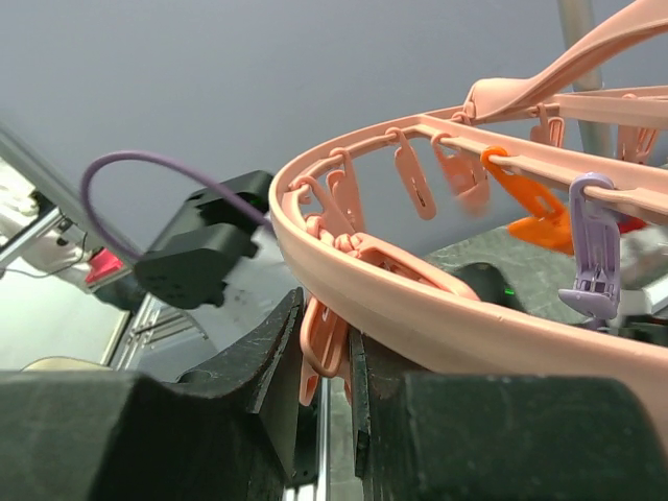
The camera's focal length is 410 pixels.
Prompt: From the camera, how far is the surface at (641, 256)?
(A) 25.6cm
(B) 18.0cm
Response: A

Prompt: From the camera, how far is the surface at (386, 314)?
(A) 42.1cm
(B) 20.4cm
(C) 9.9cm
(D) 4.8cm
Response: C

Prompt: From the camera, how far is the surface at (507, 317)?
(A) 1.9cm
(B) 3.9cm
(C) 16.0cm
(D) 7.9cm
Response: D

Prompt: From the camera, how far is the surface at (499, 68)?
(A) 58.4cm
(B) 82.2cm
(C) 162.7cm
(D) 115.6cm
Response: A

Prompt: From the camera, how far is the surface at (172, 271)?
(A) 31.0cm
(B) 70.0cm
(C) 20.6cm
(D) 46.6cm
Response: A

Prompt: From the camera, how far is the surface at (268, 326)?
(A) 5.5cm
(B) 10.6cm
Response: B

